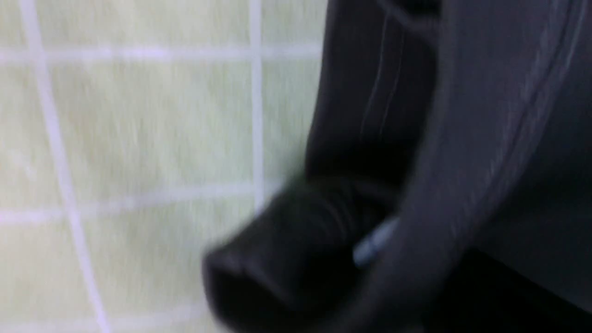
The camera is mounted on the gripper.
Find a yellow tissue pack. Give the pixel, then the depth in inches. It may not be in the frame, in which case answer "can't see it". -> can't see it
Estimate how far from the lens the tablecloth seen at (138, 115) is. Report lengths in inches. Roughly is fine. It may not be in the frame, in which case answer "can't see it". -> 4 in.
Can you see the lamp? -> No.
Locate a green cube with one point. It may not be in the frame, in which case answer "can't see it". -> can't see it
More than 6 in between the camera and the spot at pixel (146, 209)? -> No.
